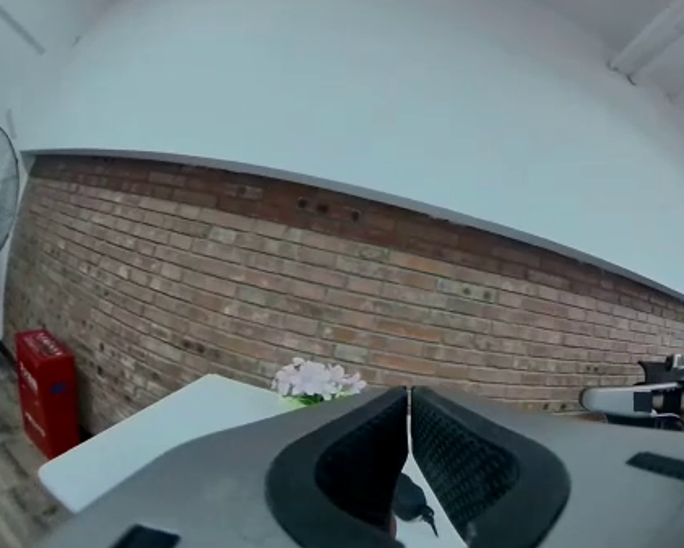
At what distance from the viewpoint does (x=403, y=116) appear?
721 millimetres

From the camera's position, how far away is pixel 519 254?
0.783 metres

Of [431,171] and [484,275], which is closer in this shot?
[431,171]

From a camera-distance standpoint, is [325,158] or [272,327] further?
[272,327]

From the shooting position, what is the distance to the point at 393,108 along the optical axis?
726 millimetres

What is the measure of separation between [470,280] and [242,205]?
2.869 ft

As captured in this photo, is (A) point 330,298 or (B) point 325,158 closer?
(B) point 325,158

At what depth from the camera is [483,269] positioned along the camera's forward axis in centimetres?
79.4

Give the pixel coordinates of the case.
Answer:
(406, 496)

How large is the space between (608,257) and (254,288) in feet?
4.468

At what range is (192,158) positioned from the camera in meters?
0.811

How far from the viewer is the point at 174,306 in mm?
891

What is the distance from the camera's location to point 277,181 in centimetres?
89.1

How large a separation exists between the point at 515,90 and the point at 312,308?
1.180 m

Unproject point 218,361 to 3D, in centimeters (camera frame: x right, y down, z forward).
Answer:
(-45.2, 31.0, 85.8)

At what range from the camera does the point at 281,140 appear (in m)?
0.752

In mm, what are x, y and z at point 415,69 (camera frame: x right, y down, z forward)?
(234, -777, 732)

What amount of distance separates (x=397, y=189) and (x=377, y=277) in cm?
29.9
